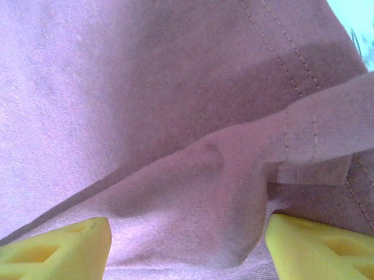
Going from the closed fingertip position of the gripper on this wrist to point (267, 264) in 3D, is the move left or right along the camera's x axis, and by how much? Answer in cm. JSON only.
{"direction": "right", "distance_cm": 3.1}

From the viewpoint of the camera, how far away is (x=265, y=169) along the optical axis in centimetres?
7.8

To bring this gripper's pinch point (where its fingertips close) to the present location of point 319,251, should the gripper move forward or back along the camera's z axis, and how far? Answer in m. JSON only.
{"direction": "back", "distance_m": 0.031}

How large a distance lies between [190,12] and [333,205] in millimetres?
88

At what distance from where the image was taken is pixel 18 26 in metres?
0.116

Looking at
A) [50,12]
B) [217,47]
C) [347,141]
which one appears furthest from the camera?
[50,12]

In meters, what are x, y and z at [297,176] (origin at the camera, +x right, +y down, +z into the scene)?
(0.037, 0.013, 0.077)

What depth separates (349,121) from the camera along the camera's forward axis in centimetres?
6.4

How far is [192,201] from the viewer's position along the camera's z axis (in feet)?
0.291

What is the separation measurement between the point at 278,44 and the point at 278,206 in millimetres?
59

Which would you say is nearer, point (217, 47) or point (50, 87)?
point (217, 47)

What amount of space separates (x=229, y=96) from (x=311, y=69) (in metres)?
0.029

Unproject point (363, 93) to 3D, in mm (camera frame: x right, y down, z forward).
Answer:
(49, -13, 63)

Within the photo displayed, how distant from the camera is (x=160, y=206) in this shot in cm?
9.3

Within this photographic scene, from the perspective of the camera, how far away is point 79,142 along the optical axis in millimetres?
116

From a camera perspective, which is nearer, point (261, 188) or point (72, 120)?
point (261, 188)

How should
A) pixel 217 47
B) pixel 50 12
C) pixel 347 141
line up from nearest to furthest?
1. pixel 347 141
2. pixel 217 47
3. pixel 50 12

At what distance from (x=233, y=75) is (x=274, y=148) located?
0.104ft

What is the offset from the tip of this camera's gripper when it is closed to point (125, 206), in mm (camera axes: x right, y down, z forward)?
(-28, -7, 5)

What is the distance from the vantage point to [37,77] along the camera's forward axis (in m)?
0.118

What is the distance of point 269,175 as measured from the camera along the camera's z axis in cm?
7.9

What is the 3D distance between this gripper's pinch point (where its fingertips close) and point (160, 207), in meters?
0.015

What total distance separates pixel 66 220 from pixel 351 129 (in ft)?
0.415

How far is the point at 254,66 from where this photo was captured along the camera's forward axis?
83 mm

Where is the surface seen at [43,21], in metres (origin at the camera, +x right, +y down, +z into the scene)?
(-0.071, -0.058, 0.110)

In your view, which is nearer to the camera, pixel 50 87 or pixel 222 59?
pixel 222 59
